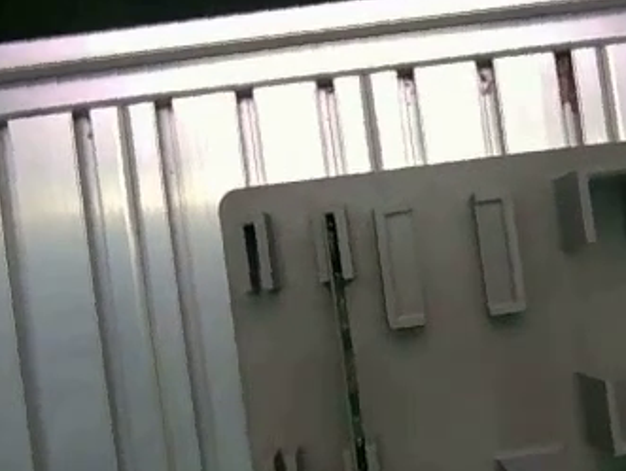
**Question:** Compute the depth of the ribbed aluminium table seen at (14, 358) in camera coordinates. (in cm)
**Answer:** 37.4

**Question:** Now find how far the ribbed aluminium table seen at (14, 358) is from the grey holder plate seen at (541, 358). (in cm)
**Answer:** 25.4

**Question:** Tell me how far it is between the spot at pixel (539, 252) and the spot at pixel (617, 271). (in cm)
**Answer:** 3.9

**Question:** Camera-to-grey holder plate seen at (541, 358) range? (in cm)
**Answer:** 34.9

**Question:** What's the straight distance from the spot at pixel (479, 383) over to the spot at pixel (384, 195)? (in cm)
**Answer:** 10.0

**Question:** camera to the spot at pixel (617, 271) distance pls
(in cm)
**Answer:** 35.0

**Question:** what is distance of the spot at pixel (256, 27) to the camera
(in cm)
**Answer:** 37.3

